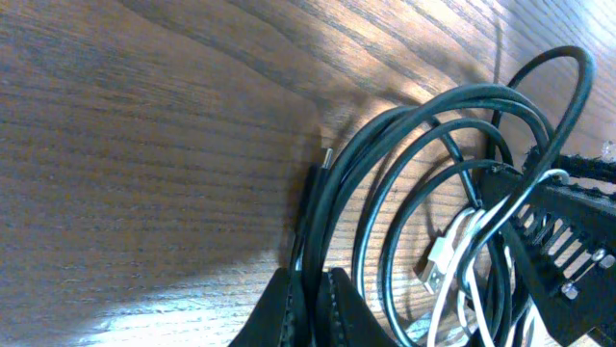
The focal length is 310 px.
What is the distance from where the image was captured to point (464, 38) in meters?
0.15

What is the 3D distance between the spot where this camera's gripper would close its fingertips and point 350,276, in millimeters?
44

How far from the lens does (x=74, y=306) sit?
8.2 centimetres

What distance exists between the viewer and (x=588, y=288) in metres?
0.12

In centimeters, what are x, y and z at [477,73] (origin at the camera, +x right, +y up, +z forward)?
(8.9, 5.3, 16.4)

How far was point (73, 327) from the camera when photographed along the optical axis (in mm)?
82

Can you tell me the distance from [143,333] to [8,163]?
0.06 meters

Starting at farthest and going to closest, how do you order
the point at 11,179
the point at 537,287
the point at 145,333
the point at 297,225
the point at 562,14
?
the point at 562,14
the point at 537,287
the point at 297,225
the point at 145,333
the point at 11,179

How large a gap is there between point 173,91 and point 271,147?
0.04m

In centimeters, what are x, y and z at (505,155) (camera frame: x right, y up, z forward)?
(11.0, 1.0, 17.5)

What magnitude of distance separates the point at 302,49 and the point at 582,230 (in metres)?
0.13

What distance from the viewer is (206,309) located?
0.332ft

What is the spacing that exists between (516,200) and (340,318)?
0.11 m

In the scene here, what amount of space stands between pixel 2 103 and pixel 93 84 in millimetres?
18

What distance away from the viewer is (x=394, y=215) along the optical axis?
0.14 meters

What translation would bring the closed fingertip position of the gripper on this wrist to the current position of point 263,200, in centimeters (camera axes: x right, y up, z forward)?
(-1.5, 2.5, 1.2)

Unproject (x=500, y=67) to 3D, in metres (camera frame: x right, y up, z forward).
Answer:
(0.108, 0.060, 0.175)

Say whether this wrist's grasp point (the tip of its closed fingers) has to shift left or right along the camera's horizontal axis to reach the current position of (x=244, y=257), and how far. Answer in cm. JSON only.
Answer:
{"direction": "left", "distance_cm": 2.1}

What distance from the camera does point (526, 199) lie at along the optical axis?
0.14m

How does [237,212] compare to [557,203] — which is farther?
[557,203]

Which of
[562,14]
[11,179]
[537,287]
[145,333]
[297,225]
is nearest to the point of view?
[11,179]

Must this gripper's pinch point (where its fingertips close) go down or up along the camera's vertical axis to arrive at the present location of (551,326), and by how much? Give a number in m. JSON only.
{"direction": "down", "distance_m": 0.030}

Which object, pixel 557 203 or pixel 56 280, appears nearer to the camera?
pixel 56 280

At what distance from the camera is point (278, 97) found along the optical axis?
4.14 inches

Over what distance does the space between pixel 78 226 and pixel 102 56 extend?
4.4 cm

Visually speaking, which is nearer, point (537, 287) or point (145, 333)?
point (145, 333)

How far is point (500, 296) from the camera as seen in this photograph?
0.18 meters
